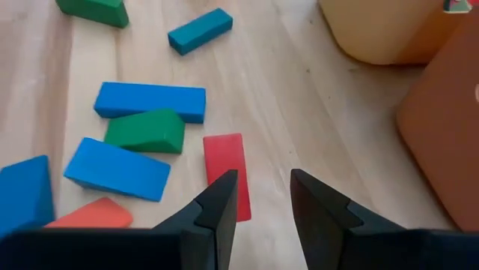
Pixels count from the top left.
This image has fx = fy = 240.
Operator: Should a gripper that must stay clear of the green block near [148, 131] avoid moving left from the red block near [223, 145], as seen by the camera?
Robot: yes
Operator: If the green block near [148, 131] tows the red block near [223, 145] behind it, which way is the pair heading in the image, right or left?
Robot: left
